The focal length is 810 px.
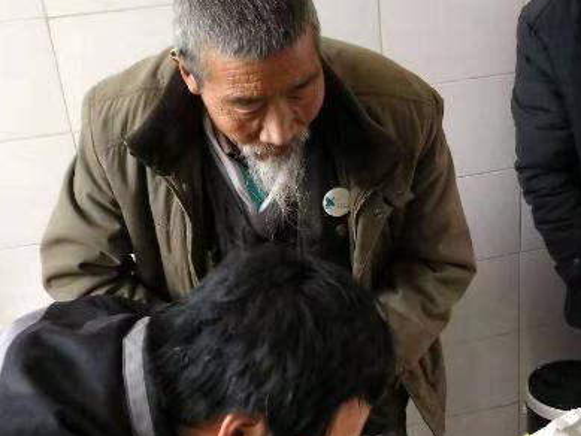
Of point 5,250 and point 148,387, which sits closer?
point 148,387

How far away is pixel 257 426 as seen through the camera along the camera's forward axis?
35.0 inches

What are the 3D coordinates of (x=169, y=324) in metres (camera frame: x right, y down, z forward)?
(-0.14, 0.12, 0.96)

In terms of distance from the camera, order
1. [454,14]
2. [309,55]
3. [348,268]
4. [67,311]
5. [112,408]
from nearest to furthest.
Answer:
[112,408] → [67,311] → [309,55] → [348,268] → [454,14]

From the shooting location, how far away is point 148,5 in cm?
171

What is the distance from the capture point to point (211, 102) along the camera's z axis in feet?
4.29

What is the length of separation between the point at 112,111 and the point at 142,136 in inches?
4.8

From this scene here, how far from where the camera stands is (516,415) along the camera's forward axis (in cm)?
230

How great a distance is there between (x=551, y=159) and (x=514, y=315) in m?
0.58

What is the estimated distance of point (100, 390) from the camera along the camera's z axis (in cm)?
88

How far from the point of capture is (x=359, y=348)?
0.90 m

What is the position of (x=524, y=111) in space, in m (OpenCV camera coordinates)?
(0.51, -0.23, 1.72)

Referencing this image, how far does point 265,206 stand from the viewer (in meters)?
1.45

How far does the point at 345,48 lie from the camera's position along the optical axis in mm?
1503

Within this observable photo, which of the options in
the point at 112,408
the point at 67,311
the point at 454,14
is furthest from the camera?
the point at 454,14

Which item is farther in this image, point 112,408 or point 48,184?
point 48,184

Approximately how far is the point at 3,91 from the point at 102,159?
1.28 ft

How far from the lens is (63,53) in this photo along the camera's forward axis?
1.72 m

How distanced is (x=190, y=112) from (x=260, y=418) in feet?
2.26

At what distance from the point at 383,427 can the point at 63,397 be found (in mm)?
877

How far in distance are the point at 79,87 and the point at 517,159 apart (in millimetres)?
950

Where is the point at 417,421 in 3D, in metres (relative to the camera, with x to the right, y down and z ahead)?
(0.35, 0.56, 2.18)

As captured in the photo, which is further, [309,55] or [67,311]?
[309,55]
